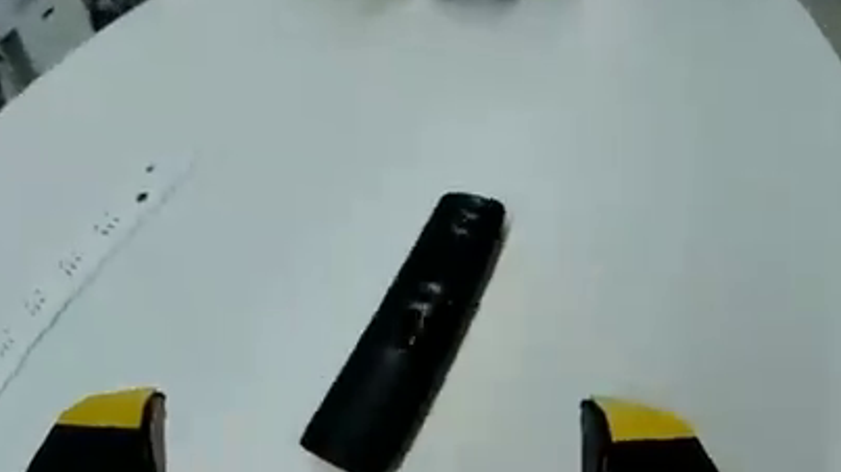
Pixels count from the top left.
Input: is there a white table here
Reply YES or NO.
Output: YES
